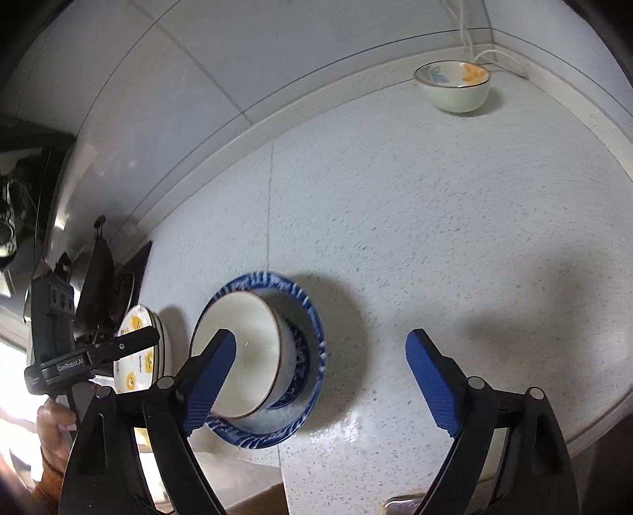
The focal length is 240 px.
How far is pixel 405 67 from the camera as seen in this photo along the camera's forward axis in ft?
1.105

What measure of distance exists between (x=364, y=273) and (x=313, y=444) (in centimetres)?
18.5

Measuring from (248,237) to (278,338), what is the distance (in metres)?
0.220

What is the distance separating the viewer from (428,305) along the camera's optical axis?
8.02 inches

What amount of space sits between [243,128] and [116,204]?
45.4 centimetres

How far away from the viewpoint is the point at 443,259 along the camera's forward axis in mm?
215

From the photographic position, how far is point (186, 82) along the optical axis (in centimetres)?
31.4

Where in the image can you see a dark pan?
(99, 277)

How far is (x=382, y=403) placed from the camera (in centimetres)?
18.1

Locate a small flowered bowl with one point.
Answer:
(454, 87)

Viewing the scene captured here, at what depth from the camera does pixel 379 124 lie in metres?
0.358

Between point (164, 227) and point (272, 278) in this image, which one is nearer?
point (272, 278)

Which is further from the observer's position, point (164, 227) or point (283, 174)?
point (164, 227)

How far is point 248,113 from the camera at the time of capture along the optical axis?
0.408 meters

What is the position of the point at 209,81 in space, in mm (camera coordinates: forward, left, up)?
(328, 205, 345)

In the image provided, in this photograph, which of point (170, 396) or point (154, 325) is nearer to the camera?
point (170, 396)

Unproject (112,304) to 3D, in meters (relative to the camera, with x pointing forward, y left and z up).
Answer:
(0.483, 0.569, -0.115)

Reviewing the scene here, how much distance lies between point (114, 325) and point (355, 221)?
2.222 feet

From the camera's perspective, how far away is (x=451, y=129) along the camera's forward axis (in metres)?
0.285
